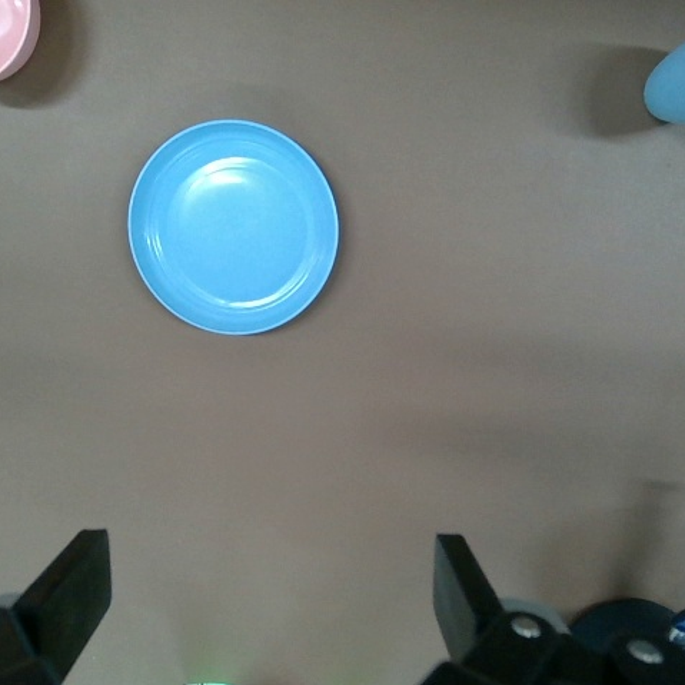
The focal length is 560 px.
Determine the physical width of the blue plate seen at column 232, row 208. The blue plate seen at column 232, row 208 has a width of 198 mm.
